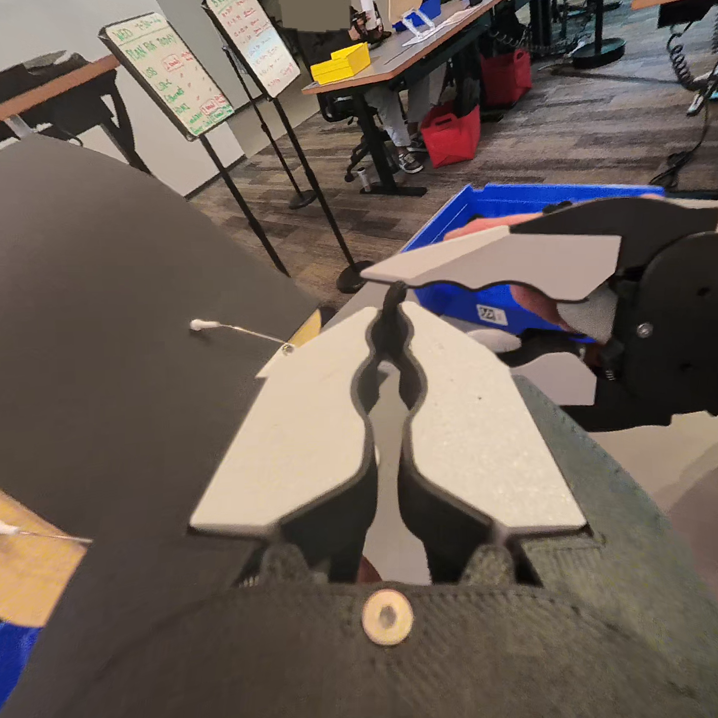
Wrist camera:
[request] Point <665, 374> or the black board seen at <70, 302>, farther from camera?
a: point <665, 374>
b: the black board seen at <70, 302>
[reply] b
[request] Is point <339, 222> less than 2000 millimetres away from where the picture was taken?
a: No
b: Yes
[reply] a
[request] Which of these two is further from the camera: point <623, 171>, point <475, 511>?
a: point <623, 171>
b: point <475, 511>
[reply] a
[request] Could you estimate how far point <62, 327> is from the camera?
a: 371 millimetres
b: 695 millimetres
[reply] a
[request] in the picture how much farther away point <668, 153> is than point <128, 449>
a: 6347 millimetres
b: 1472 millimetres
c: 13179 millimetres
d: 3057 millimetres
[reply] b
